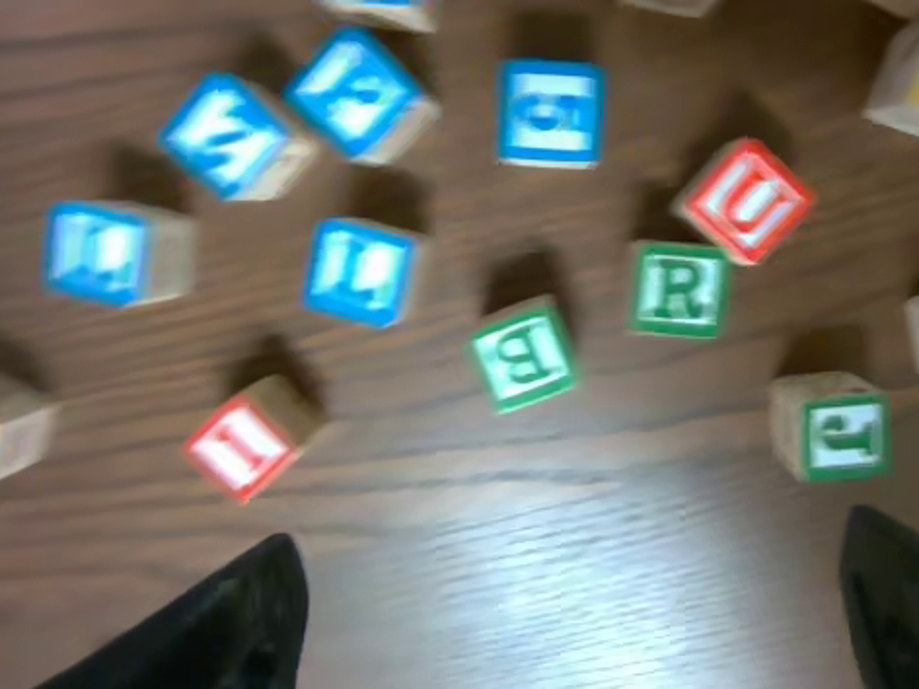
[request] Can you estimate how wide the green-framed block at (684, 271) actually is?
A. 2.4 in
B. 8.9 in
C. 4.6 in
D. 1.2 in
[reply] D
[request] Before I do anything, I need to know how wide the red-edged block at (744, 203) is.
A. 2.8 in
B. 1.3 in
[reply] B
[request] Give the depth of the red-faced block at (259, 429) relative to the camera.
A. 2.7 in
B. 8.7 in
C. 15.5 in
D. 4.9 in
[reply] B
[request] What is the direct line distance between the red-edged block at (744, 203) and the red-faced block at (259, 429)?
A. 2.8 in
B. 4.5 in
C. 7.2 in
D. 1.8 in
[reply] C
[request] Quick one: depth of the red-edged block at (744, 203)?
A. 3.8 in
B. 8.0 in
[reply] B
